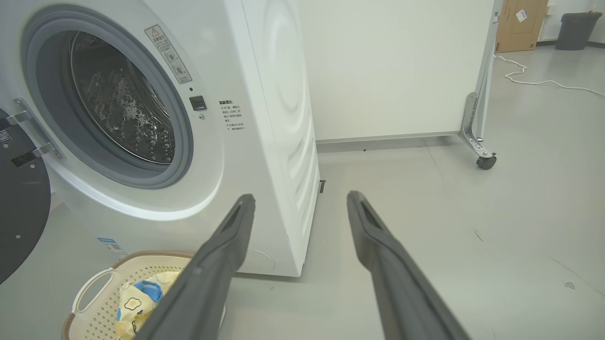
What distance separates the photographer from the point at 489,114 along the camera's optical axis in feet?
3.842

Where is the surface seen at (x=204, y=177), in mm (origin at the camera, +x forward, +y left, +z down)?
(454, 189, 18)

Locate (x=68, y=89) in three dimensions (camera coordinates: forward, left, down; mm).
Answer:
(456, 476, -161)

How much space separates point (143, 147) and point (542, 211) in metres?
1.080

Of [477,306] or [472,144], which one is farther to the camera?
[472,144]

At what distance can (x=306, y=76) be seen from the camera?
68.5cm

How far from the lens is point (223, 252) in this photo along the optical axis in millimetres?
76

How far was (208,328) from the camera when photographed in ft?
0.199

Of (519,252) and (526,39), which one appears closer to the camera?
(519,252)

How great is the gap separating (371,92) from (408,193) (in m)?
0.405

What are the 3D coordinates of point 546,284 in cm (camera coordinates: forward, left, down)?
(48.0, -53.2, 25.3)

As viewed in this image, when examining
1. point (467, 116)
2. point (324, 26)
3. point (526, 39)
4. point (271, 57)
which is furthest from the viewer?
point (526, 39)

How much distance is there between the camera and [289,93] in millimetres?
506

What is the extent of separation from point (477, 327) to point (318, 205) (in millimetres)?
500

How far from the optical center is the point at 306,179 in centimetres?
66.0

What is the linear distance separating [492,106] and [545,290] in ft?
3.563

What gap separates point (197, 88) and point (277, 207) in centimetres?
23.9

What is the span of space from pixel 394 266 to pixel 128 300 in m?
0.615

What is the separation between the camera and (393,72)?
85.1cm

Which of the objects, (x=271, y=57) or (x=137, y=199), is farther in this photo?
(x=137, y=199)

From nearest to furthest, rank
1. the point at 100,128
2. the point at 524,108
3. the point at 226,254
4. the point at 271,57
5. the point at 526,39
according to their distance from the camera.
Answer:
the point at 226,254 < the point at 271,57 < the point at 100,128 < the point at 524,108 < the point at 526,39

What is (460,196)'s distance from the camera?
2.440 ft

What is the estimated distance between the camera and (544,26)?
2067 millimetres
